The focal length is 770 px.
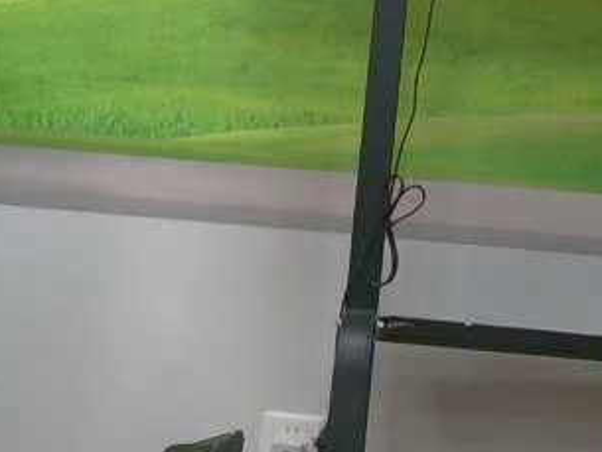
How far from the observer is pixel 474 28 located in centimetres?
108.2

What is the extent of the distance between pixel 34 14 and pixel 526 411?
0.90 metres

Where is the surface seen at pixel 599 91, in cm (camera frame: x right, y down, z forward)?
(41.5, -18.8, 104.9)

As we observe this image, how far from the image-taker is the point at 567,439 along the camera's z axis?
1.02m

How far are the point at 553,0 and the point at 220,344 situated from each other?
0.67 metres

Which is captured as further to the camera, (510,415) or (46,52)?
(46,52)

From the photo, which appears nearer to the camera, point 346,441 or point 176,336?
point 346,441

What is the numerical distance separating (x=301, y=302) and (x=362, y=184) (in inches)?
8.83

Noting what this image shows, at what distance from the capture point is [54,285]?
1145 mm

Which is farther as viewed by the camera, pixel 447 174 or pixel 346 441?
pixel 447 174

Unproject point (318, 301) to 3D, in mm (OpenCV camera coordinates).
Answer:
(26, 106, 1087)

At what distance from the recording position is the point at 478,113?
1.07 m

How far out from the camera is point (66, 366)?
1134mm

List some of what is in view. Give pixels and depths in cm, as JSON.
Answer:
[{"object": "green meadow mural", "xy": [162, 8], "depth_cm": 115.1}]

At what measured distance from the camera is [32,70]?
1173 mm

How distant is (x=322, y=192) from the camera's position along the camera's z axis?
3.600 ft

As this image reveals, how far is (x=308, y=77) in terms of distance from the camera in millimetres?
1113

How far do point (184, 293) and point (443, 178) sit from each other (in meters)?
0.40
